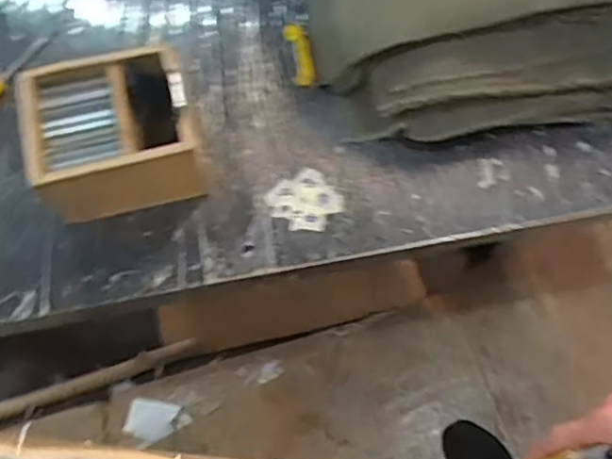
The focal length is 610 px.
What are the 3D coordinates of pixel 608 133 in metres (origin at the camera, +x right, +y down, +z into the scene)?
(0.480, -0.152, 0.971)

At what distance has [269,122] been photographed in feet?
3.27

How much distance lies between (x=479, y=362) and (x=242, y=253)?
703 mm

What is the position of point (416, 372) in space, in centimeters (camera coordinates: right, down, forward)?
(24.1, 31.3, 133.7)

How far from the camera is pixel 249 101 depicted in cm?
100.7

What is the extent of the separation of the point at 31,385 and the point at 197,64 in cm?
113.8

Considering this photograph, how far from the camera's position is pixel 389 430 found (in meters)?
1.29

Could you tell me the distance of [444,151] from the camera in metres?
0.97

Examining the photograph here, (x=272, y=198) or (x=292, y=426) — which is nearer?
(x=272, y=198)

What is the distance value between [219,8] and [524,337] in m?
0.95

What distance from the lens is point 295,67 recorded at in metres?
1.03

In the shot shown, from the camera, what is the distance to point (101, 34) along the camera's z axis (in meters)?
1.08

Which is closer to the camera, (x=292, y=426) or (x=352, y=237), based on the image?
(x=352, y=237)

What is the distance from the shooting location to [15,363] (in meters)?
1.68

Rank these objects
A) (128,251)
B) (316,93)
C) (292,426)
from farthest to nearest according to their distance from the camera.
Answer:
(292,426), (316,93), (128,251)

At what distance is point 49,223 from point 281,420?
0.64 metres

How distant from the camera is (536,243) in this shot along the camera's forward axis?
1.43 metres

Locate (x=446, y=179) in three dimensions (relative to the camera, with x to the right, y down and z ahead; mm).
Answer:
(220, -78, 961)

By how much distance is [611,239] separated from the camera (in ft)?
4.75

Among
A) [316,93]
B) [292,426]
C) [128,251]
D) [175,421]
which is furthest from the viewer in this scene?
[175,421]

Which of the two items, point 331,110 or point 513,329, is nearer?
point 331,110

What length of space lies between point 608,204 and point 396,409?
2.052ft

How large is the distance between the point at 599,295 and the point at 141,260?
1.05 metres
